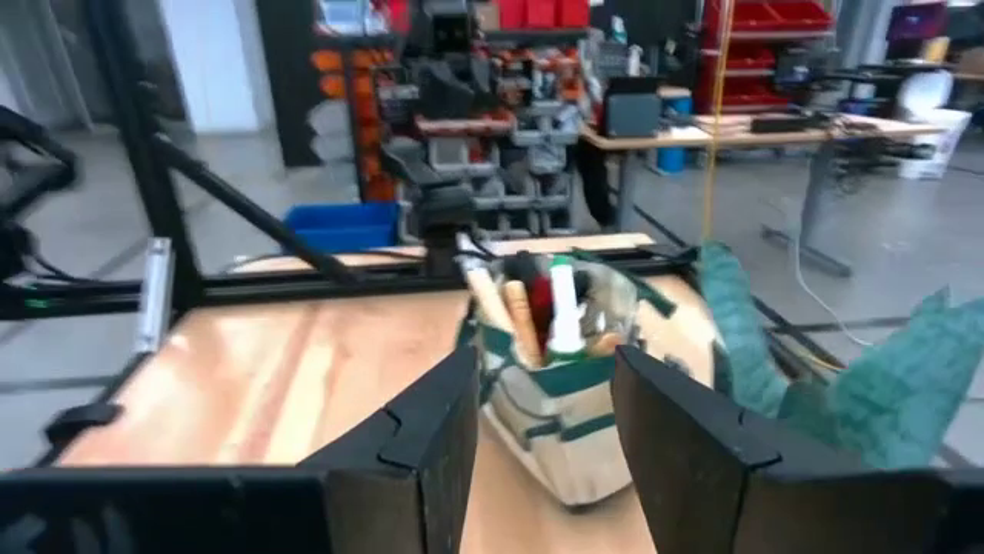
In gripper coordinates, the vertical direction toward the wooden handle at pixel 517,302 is down.
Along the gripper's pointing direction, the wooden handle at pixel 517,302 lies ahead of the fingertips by 0.285 m.
